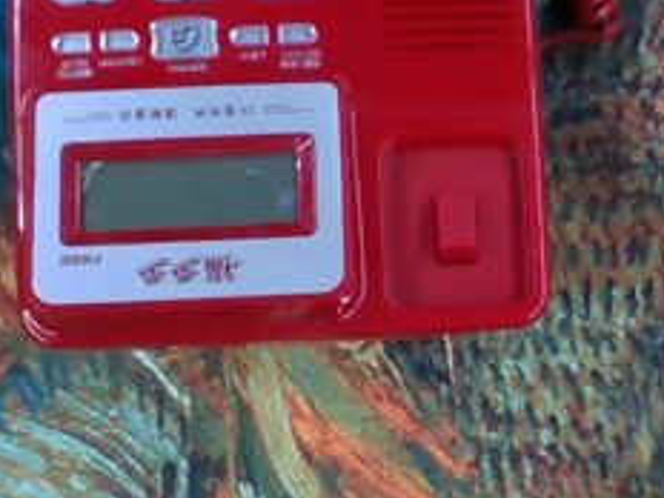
Operator: camera to the spot at (502,390) distance pls
Robot: 44.4 centimeters
Operator: i need the depth for the spot at (164,279)
Robot: 38.3 centimeters
Operator: What's the depth to the spot at (72,52)?
Robot: 40.0 centimeters
Operator: the spot at (642,52) further than 70 centimeters from cam
(Y/N)
Robot: N
Operator: How far off is the spot at (250,430) from whoever took this picture?
Robot: 44.6 centimeters
Operator: depth from camera for the spot at (608,127)
Robot: 44.4 centimeters
Operator: What distance is the spot at (41,124) from the camera at?
Robot: 39.5 centimeters
